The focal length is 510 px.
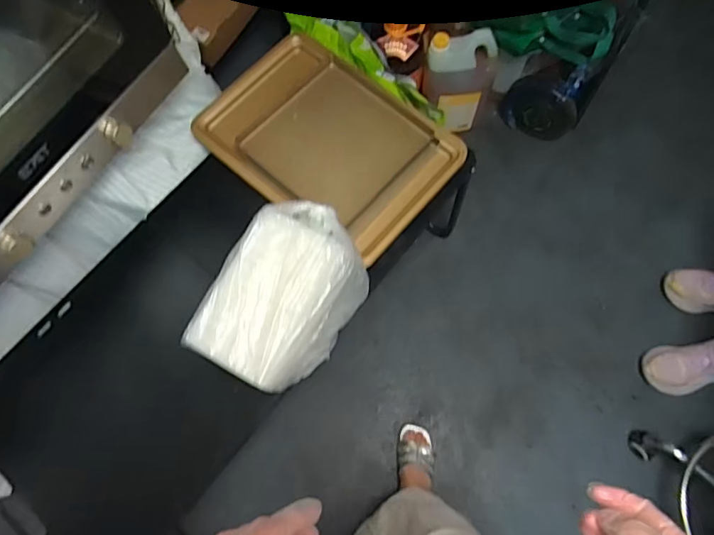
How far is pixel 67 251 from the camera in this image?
39.81 inches

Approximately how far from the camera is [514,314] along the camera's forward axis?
1.432m

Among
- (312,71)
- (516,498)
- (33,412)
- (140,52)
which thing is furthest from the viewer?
(516,498)

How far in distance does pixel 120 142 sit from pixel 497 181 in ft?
3.534

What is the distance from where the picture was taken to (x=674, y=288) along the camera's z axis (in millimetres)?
1439

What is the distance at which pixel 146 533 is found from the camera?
87.8cm

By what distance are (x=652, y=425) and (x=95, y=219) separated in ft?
4.652

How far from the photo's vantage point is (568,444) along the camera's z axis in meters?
1.274

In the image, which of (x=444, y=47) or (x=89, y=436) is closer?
(x=89, y=436)

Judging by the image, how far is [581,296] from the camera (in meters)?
1.461

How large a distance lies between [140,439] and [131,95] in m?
0.603

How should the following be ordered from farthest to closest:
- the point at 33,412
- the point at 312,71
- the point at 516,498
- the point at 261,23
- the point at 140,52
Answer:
the point at 261,23
the point at 516,498
the point at 312,71
the point at 33,412
the point at 140,52

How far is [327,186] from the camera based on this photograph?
0.999 metres

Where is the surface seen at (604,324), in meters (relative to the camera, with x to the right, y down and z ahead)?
(0.694, 0.160, 1.423)

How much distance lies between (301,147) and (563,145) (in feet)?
3.147

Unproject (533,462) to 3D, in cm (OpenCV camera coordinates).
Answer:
(43.6, 48.5, 125.9)

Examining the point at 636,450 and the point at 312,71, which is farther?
the point at 636,450

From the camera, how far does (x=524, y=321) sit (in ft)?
4.690

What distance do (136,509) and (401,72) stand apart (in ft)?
3.995

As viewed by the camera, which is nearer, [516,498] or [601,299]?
[516,498]

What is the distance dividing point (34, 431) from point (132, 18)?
72.8 cm

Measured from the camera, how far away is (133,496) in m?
0.891

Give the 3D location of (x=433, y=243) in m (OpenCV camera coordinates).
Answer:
(0.218, -0.068, 1.443)
